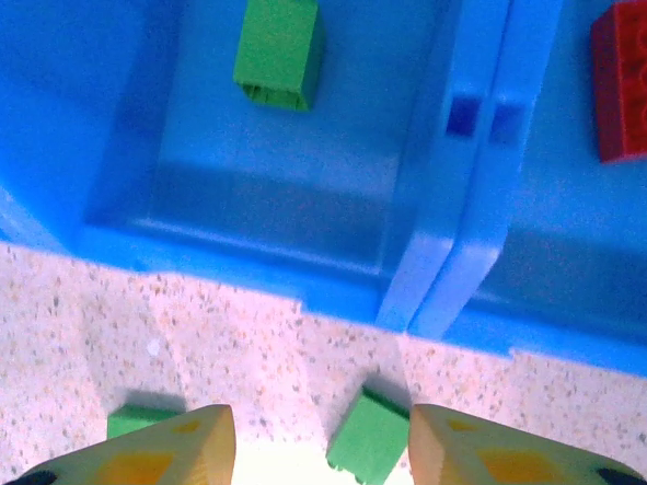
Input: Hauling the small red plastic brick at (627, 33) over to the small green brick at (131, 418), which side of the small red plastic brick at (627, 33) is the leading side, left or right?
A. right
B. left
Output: B.
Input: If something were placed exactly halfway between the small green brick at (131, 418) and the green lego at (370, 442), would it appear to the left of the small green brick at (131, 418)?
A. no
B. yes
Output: A.
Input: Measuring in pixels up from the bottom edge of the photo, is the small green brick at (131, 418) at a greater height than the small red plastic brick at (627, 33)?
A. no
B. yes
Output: A.
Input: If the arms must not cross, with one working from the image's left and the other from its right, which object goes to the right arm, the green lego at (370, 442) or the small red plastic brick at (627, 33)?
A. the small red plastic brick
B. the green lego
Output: A.
